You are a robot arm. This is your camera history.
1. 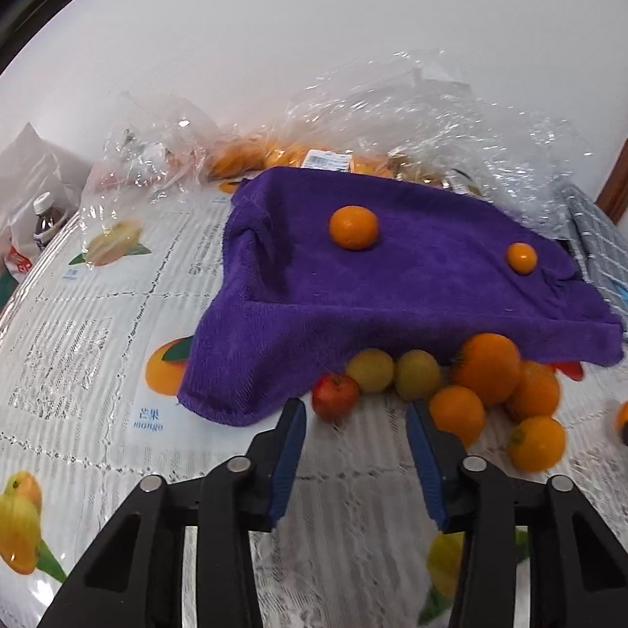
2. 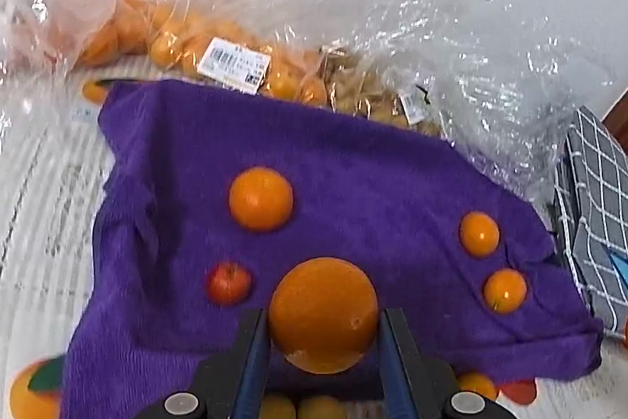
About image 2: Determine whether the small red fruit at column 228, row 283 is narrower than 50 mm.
Yes.
